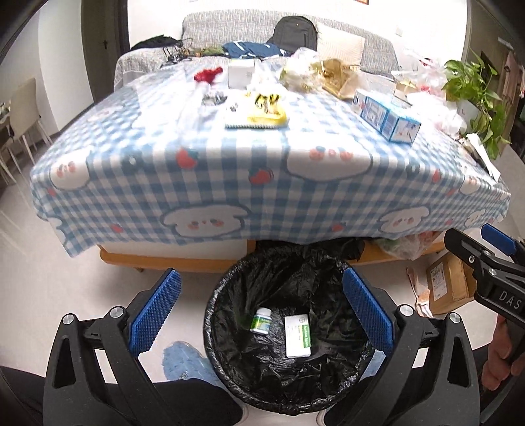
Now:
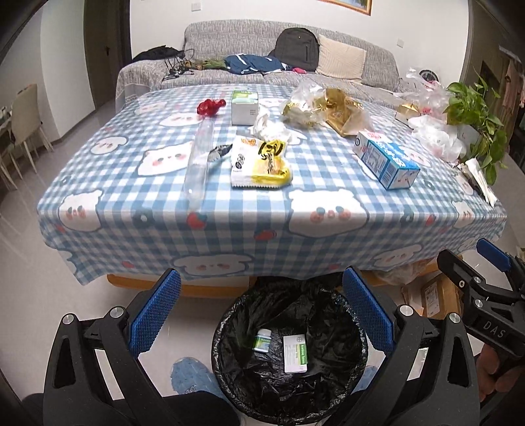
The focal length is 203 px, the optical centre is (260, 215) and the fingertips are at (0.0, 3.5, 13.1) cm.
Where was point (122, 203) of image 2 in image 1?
[112, 150]
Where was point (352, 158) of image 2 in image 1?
[351, 115]
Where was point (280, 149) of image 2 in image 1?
[276, 99]
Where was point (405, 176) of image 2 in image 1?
[407, 130]
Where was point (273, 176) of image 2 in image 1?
[268, 116]
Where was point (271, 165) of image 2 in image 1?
[267, 109]
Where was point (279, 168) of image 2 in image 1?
[275, 111]
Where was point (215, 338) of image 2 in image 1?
[208, 309]
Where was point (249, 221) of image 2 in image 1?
[243, 157]
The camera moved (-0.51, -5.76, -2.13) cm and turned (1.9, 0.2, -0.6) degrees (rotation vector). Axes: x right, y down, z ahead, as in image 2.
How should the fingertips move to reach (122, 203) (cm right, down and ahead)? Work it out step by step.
Match in image 1: (112, 150)
Lens distortion: too large to triangulate
Depth by eye: about 20.7 cm
Right of the camera: about -17.1 cm
Down from the camera: about -1.5 cm
From the fingertips = (right, down, depth) - fingertips = (-17.1, -1.5, 20.7) - (0.0, 3.5, 13.1) = (-17.1, -5.0, 7.6) cm
Between the fingers? no
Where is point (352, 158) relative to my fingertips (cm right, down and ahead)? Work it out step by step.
Match in image 1: (351, 115)
Lens distortion: too large to triangulate
Depth by eye: about 30.2 cm
Right of the camera: about 15.3 cm
Down from the camera: about -9.4 cm
From the fingertips = (right, down, depth) - fingertips = (15.3, -9.4, 30.2) - (0.0, 3.5, 13.1) = (15.3, -12.9, 17.1) cm
Between the fingers? no
